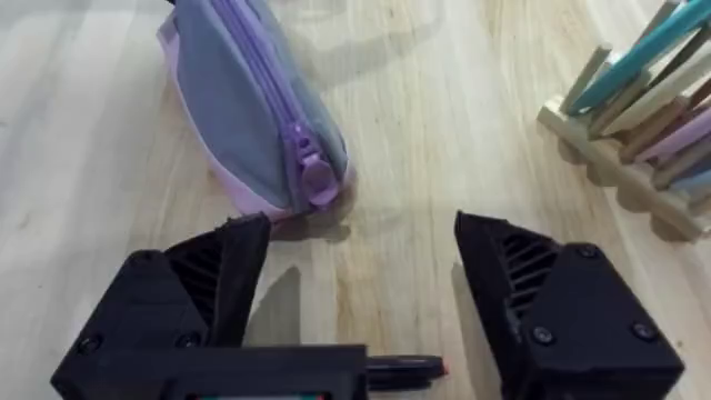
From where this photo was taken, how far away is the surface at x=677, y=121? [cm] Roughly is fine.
About 22 cm.

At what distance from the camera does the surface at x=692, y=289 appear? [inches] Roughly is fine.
The camera is 10 in from the surface at x=692, y=289.

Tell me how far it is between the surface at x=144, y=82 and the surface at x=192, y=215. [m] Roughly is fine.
0.14 m

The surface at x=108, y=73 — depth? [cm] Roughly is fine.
34 cm from the camera.

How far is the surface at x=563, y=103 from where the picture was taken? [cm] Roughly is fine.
It's 28 cm away.

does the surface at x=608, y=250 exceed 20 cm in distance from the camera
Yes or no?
Yes.

